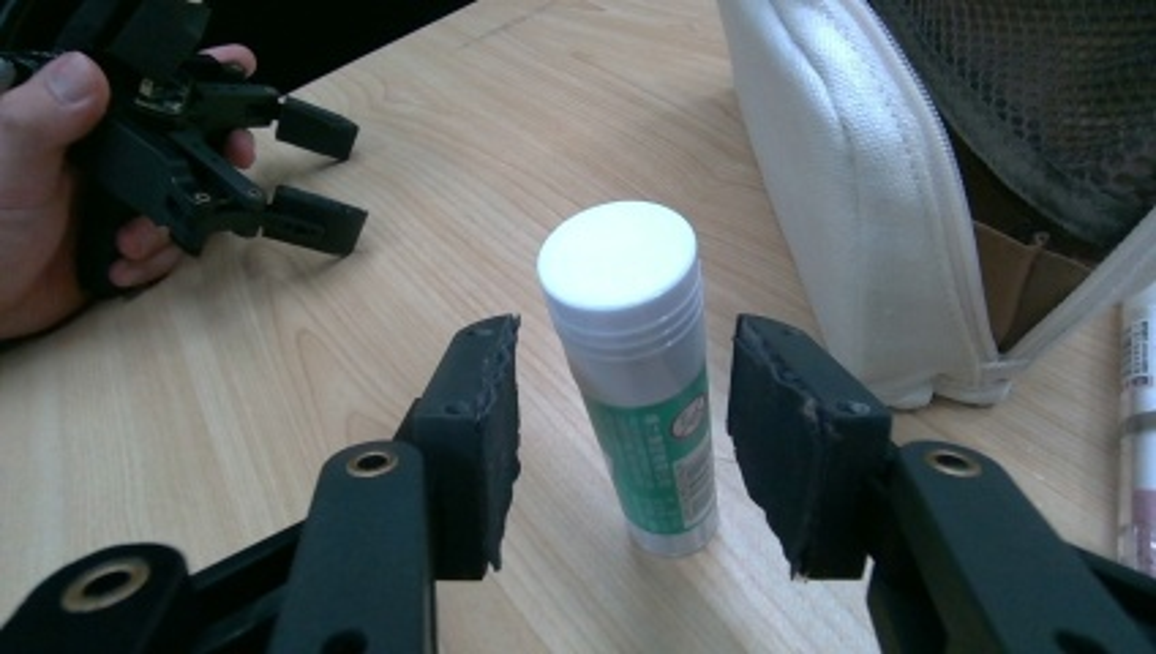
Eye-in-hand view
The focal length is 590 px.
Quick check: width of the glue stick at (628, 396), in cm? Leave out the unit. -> 2.3
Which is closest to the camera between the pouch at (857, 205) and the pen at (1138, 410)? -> pouch
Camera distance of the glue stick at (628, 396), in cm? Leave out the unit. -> 10.1
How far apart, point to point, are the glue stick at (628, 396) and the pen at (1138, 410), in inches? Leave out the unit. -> 5.5
